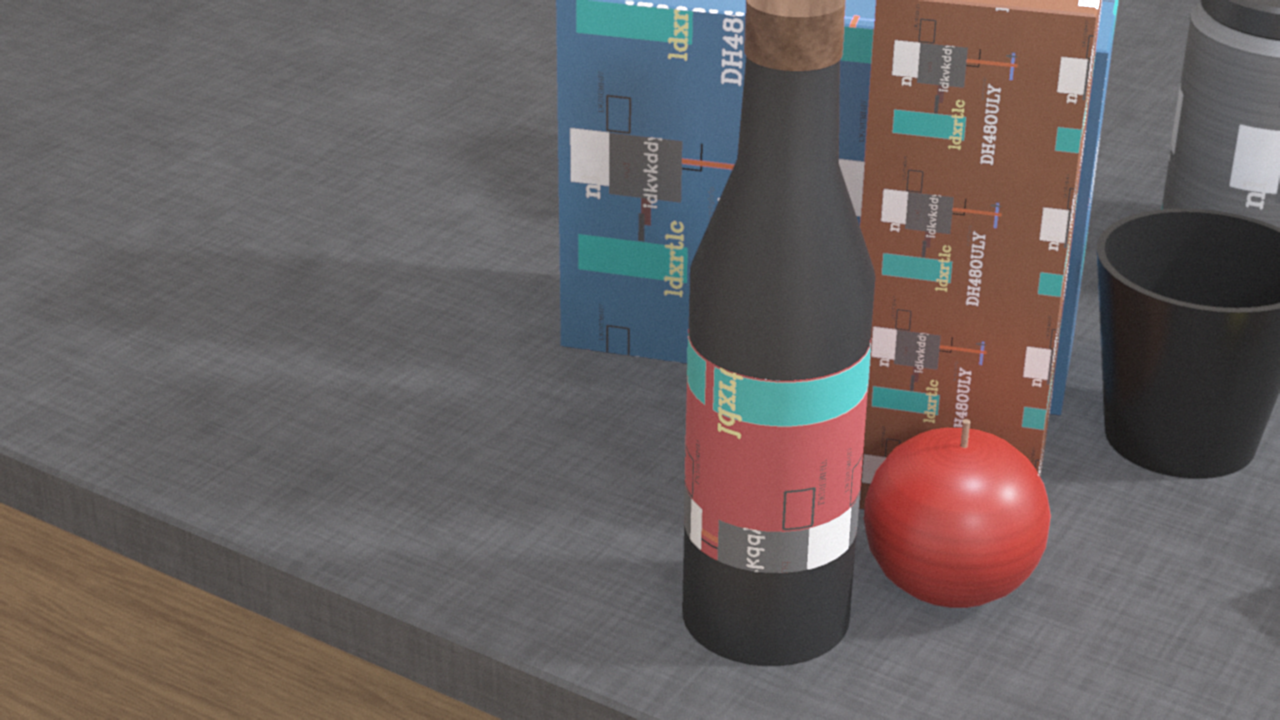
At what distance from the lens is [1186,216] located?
836 mm

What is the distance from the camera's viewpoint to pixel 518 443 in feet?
2.74

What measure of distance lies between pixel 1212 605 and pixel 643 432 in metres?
0.23

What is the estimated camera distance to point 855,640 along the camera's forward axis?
0.73 meters

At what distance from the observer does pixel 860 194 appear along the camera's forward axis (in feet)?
2.72

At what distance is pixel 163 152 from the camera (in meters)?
1.07

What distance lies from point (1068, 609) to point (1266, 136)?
0.28 m

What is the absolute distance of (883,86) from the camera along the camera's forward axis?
27.85 inches

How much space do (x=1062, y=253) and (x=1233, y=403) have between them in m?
0.12

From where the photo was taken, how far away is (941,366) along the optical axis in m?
0.76

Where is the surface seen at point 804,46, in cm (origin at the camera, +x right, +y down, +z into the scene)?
(4.9, -9.3, 61.4)

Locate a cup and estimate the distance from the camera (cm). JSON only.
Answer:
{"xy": [1184, 355], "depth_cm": 78.0}

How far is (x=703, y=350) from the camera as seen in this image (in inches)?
26.23

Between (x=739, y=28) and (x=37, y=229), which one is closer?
(x=739, y=28)

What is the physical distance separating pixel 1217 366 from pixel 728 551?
0.21 m

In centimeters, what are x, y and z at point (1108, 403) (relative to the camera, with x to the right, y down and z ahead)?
(18.7, 1.7, 82.7)

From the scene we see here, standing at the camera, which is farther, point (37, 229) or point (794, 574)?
point (37, 229)

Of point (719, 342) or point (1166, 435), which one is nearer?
point (719, 342)
